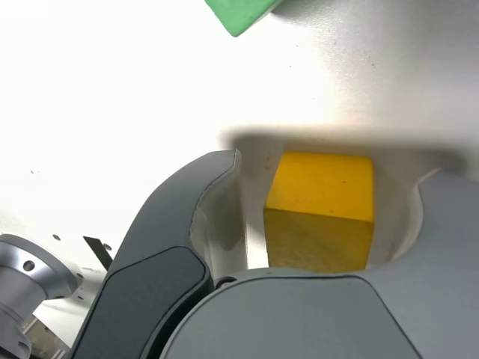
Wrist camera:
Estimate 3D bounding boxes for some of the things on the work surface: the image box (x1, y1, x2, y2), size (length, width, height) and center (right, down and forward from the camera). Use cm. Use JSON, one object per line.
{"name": "yellow cube", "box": [264, 153, 373, 272], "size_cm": [3.9, 3.2, 4.3], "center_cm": [3.5, 1.2, 12.8]}

